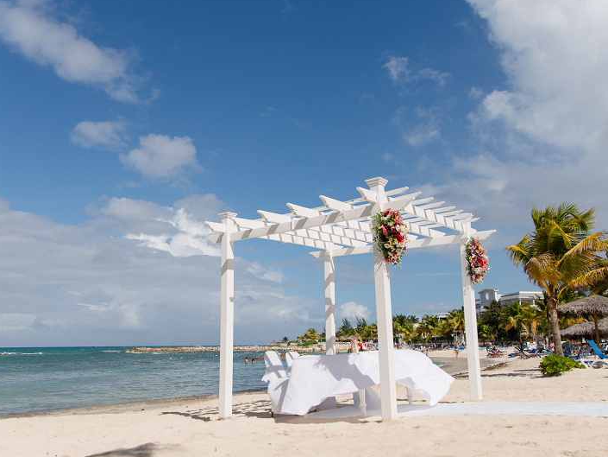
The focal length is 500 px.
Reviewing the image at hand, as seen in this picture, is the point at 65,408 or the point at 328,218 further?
the point at 65,408

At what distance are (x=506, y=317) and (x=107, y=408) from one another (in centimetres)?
5132

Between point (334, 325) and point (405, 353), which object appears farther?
point (334, 325)

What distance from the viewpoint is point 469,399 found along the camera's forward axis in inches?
346

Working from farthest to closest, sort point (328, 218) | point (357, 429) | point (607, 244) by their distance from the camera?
point (607, 244)
point (328, 218)
point (357, 429)

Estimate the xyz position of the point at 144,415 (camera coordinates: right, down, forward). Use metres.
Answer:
(-3.19, 3.76, 10.10)

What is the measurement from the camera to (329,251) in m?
10.1

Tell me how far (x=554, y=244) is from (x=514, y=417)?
10952mm

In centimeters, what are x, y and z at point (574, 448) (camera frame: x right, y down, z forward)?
(236, 192, 431)

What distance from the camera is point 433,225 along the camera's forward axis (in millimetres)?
9397

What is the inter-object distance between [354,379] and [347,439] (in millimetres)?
1556

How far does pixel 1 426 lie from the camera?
989 cm

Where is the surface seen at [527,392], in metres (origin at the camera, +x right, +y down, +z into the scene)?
(4.13, 3.03, 9.15)

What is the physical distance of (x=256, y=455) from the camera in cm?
530

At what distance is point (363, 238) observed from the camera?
10322mm

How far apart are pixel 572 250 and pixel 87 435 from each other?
13330 millimetres

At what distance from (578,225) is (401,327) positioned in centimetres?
5710

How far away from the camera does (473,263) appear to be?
8.51m

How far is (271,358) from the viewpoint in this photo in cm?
860

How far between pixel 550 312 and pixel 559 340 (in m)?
0.87

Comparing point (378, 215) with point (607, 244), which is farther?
point (607, 244)

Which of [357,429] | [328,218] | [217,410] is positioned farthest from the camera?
[217,410]

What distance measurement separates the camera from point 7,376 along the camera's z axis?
3285 cm
